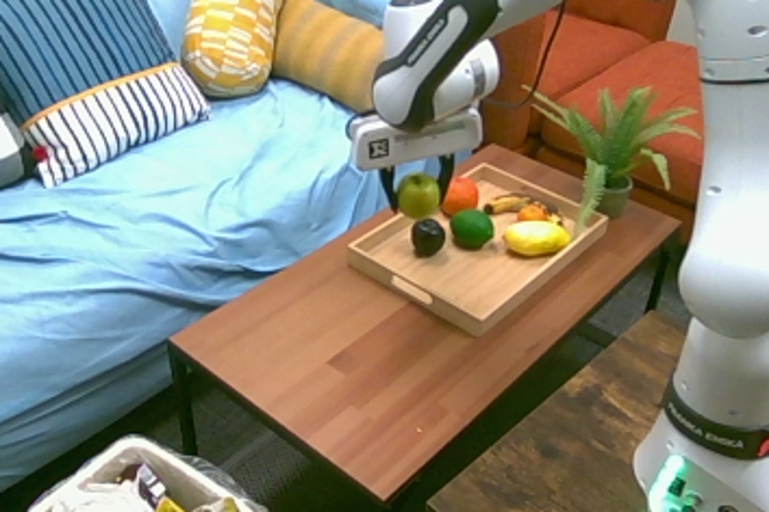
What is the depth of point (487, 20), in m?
0.94
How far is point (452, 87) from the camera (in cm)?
108.3
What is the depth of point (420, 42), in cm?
101.4
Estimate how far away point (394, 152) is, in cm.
127.5
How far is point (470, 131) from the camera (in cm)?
128.6
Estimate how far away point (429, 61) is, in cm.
101.6
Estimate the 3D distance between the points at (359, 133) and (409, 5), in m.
0.20
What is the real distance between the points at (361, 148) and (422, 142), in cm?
9.3
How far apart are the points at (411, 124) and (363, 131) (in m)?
0.17
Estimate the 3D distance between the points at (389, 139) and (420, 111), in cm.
20.1
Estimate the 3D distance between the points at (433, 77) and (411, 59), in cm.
3.6
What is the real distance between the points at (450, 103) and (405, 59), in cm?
9.1
